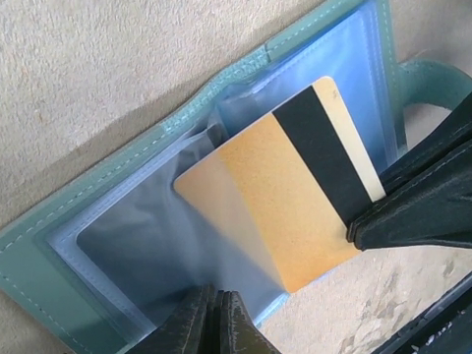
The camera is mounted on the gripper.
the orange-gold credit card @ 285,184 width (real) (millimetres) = 54
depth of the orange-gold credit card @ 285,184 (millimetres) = 138
